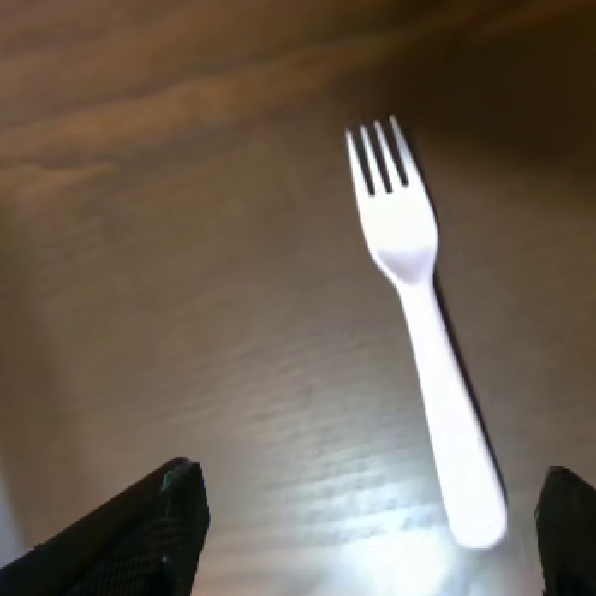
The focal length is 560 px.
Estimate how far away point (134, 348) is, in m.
0.222
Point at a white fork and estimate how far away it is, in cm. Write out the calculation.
Location: (420, 326)
Edge pixels: (373, 123), (480, 548)
Size in the image = sqrt((480 - 373)**2 + (548 - 123)**2) = 438 px
True size ~ 16.8 cm
Distance from the camera = focal length * true size / size in the image = 560 * 16.8 / 438 = 21.5 cm
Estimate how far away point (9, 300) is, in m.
0.225
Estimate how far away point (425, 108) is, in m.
0.196
